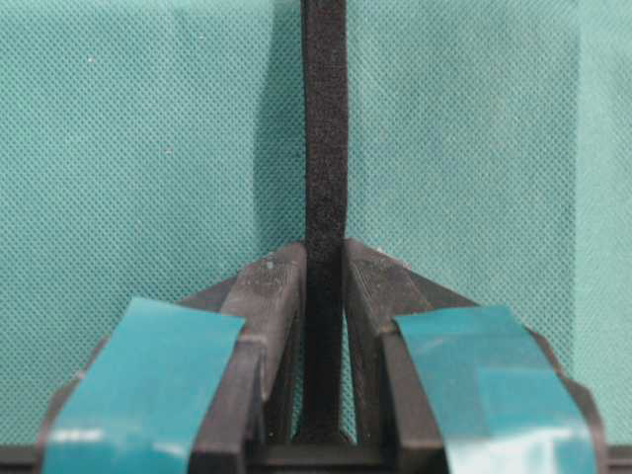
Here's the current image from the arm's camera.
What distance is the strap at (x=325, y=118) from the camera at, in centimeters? About 14.6cm
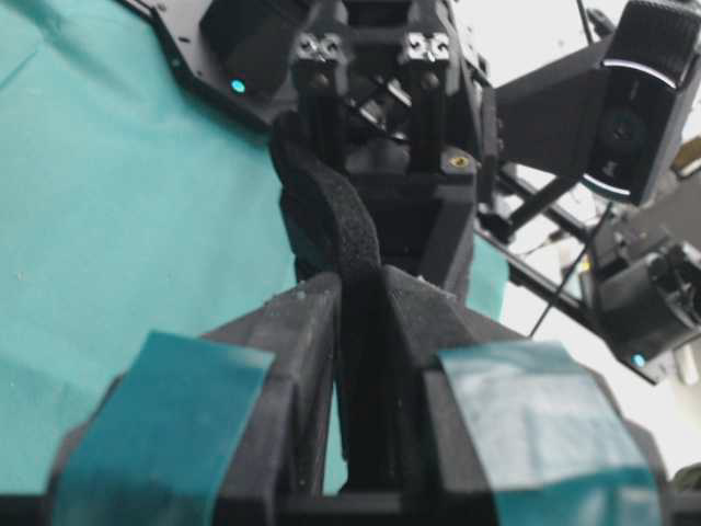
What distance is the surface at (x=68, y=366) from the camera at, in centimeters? About 36.9cm
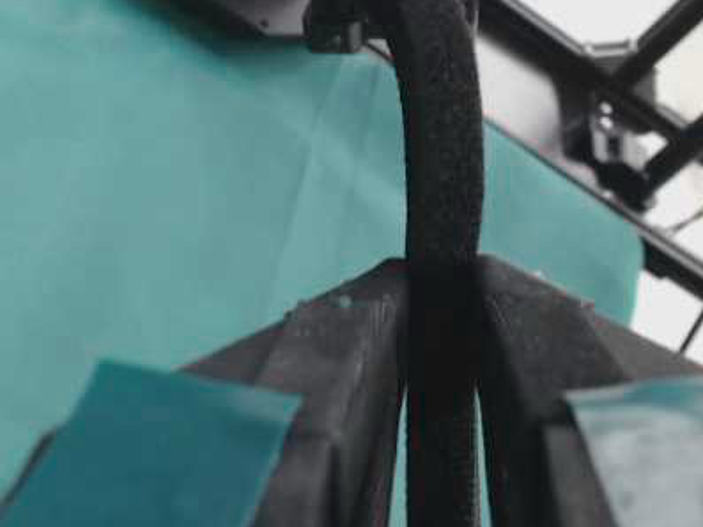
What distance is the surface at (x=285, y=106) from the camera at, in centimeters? About 59.1cm
